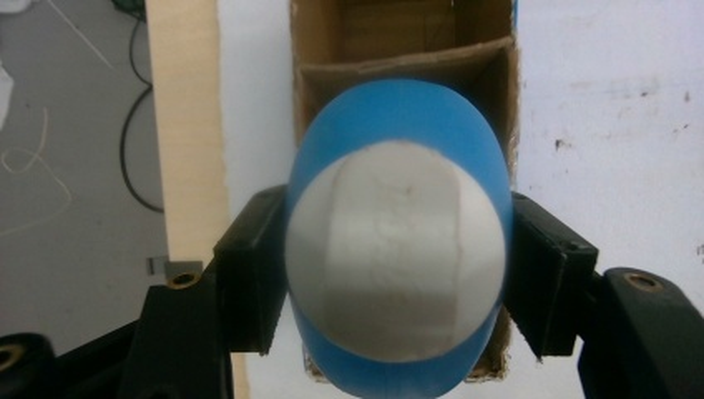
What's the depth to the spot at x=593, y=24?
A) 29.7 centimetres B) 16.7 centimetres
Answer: A
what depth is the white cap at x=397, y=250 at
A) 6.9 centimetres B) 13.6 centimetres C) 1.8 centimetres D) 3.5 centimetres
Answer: A
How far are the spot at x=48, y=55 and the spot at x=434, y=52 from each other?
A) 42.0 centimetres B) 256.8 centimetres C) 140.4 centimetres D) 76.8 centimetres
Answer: C
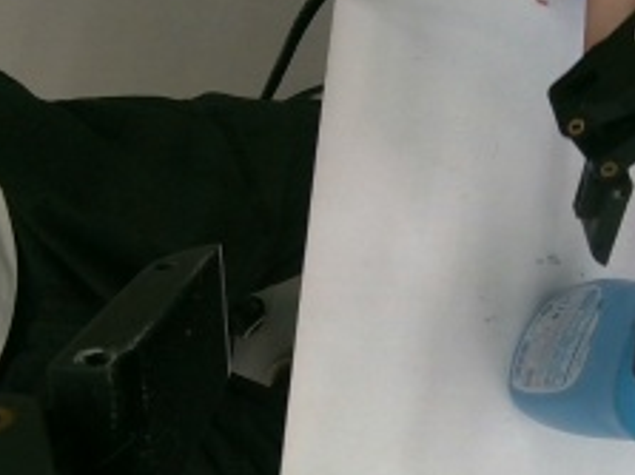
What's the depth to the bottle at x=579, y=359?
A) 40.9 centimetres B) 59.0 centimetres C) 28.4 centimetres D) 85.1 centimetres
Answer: C
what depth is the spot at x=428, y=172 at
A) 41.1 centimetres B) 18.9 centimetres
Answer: A
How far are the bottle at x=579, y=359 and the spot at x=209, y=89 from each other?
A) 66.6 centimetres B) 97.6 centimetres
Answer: B
